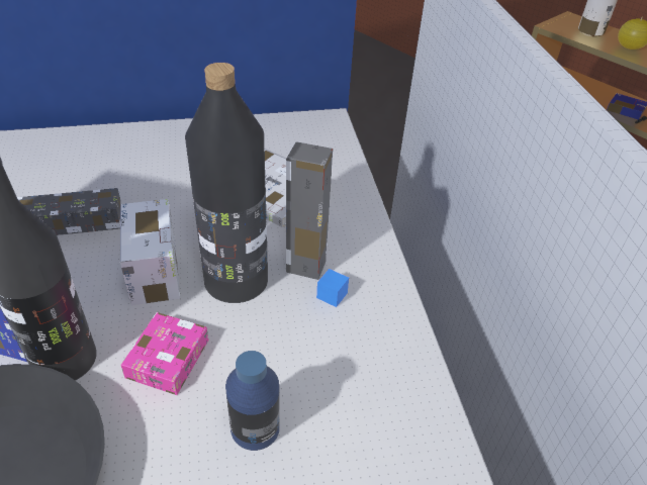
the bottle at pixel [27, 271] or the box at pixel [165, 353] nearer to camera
The bottle.
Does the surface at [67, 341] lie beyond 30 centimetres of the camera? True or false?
True.
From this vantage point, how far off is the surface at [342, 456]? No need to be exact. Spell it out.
Sixty-four centimetres.
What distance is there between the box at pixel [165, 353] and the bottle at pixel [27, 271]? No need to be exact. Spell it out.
Nineteen centimetres.
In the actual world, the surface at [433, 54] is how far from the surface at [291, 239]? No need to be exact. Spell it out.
Forty-seven centimetres.
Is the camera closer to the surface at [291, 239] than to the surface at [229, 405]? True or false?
False.
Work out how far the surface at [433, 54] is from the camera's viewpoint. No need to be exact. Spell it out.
One hundred four centimetres.
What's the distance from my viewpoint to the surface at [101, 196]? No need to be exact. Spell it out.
Eighty-seven centimetres.
